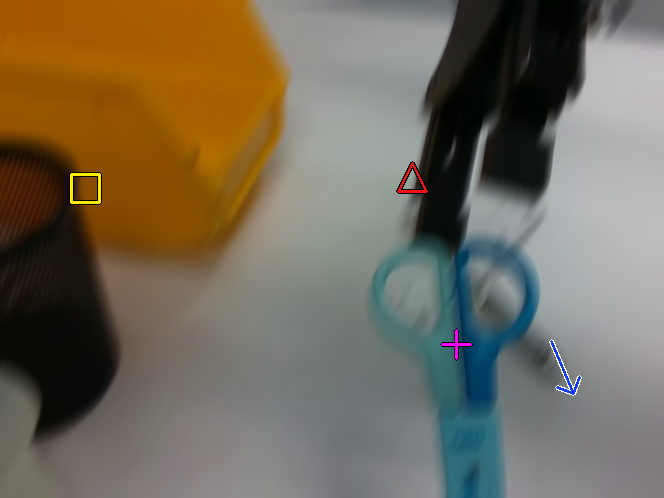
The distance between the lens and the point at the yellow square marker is 35.7 cm.
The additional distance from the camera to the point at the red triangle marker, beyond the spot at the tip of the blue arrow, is 14.1 cm.
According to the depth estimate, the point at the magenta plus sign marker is 20.7 cm from the camera.
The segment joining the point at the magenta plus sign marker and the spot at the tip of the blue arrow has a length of 13.9 cm.
